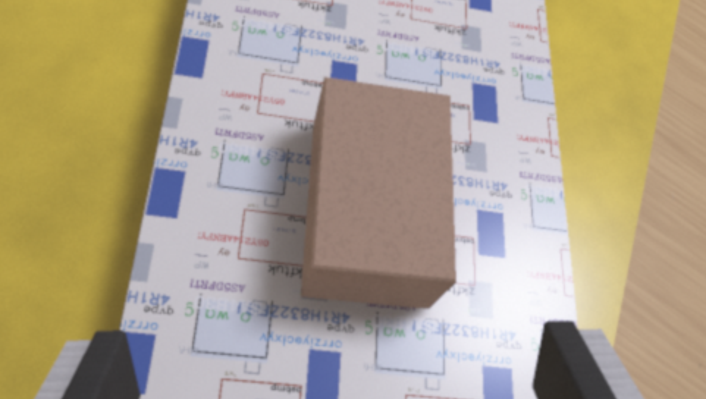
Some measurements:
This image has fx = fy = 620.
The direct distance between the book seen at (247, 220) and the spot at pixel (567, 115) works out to 167 mm.
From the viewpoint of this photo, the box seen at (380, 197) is 198 mm away.
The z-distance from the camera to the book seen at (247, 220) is 219 mm.
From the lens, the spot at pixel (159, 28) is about 278 mm away.
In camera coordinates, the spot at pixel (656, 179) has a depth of 295 mm.
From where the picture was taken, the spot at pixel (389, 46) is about 267 mm away.
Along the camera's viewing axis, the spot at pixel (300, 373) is 198 mm out.
